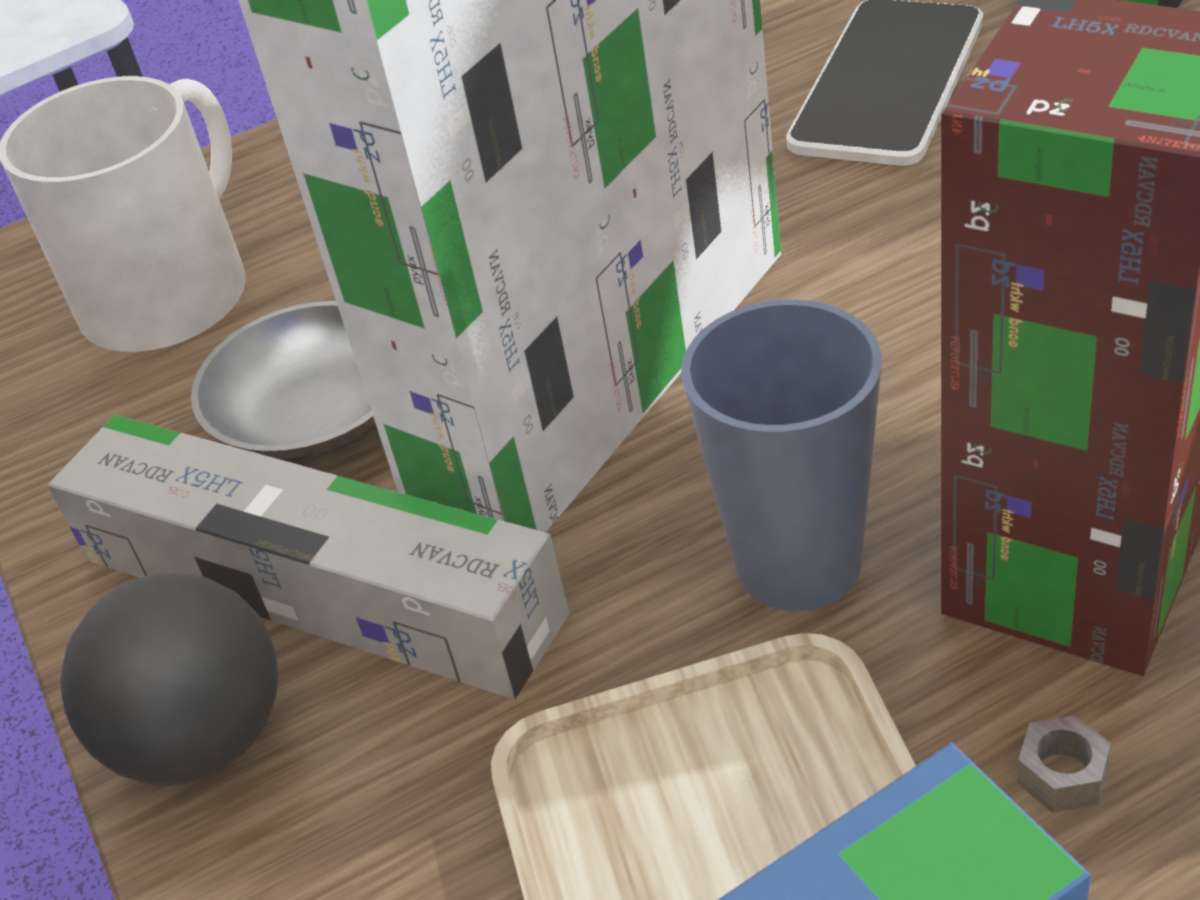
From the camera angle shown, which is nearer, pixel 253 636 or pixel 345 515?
pixel 253 636

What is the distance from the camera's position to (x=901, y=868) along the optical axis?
33.1 cm

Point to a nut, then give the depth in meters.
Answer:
[1071, 744], 0.530 meters

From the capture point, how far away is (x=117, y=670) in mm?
531

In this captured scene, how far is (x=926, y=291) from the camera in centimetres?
71.3

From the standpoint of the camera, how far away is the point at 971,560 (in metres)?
0.556

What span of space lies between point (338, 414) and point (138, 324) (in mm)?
118

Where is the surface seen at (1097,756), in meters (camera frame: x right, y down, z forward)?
(0.157, 0.097, 0.517)

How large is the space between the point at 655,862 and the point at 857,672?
0.313 feet

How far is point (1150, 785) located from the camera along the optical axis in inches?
20.56

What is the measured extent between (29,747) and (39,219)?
3.593 ft

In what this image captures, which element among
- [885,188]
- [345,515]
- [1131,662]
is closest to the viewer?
[1131,662]

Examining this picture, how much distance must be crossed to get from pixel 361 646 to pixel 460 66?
0.725ft

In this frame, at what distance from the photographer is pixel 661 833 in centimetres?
53.2

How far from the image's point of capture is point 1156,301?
447 millimetres

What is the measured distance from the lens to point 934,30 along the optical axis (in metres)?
0.851

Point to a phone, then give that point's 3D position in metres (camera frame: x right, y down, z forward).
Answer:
[886, 82], at (0.144, -0.184, 0.822)

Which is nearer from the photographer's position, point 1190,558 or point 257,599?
point 1190,558

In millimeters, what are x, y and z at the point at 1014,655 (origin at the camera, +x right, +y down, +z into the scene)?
(143, 71, 567)
